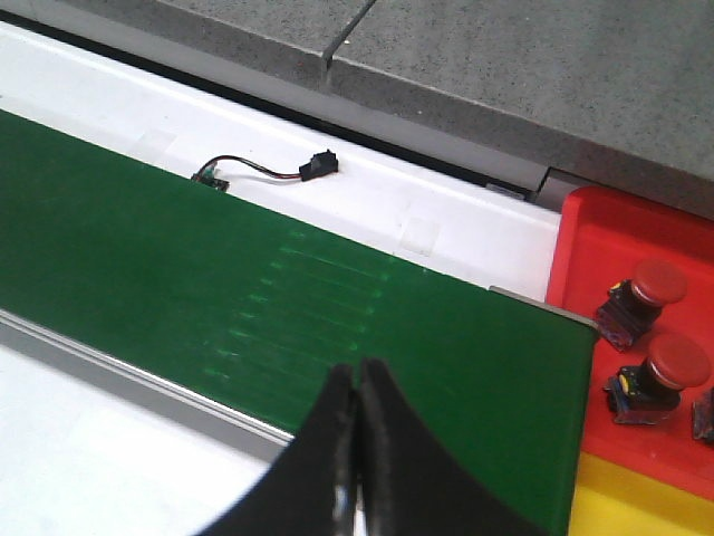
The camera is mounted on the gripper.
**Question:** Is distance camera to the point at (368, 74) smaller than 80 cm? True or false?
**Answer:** True.

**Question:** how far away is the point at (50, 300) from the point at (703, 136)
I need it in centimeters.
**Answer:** 52.5 cm.

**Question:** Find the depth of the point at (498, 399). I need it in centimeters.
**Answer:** 34.1 cm.

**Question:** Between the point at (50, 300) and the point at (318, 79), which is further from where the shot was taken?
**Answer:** The point at (318, 79).

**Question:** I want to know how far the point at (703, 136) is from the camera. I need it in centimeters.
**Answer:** 47.6 cm.

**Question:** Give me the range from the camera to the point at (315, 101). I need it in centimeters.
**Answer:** 56.2 cm.

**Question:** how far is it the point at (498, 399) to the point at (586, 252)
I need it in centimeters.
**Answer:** 22.6 cm.

